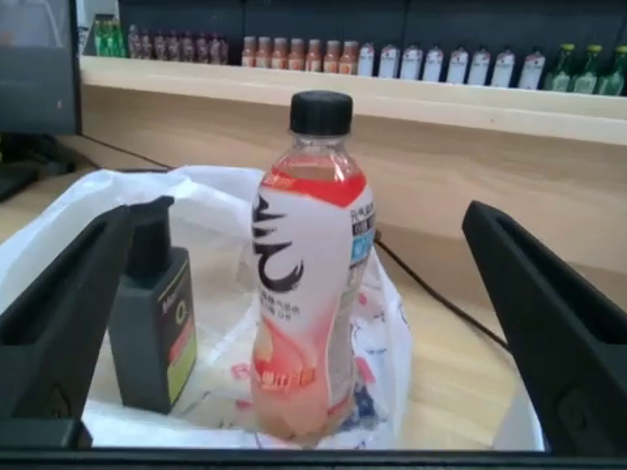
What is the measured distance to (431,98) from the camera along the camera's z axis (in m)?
0.425

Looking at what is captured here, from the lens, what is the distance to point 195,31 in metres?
1.958

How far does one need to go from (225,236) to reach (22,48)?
34.6 centimetres

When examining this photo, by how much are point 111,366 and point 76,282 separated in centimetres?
23.9

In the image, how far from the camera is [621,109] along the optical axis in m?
0.407

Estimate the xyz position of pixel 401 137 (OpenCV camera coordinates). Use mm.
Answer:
(100, -112, 503)

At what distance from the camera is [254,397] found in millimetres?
275

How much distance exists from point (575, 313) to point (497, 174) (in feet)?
1.421

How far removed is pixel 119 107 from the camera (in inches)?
23.63

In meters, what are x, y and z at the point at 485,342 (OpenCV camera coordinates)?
(0.145, 0.092, 0.380)

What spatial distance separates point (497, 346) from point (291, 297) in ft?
0.778

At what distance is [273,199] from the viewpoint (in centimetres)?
20.3

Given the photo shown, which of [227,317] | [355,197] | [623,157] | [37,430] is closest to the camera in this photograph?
[37,430]

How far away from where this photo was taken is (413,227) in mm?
548

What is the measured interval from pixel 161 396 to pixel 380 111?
0.959ft

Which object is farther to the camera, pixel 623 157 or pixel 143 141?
pixel 143 141

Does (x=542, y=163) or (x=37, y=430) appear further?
(x=542, y=163)

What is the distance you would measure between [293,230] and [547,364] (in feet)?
0.425

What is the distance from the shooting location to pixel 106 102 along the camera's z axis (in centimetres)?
60.2

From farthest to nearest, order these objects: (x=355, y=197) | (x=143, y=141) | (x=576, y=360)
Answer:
(x=143, y=141) → (x=355, y=197) → (x=576, y=360)

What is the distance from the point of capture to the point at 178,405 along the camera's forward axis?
0.285 m

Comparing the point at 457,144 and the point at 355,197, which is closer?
the point at 355,197

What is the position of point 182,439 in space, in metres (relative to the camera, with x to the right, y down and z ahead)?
(-0.074, 0.116, 0.235)
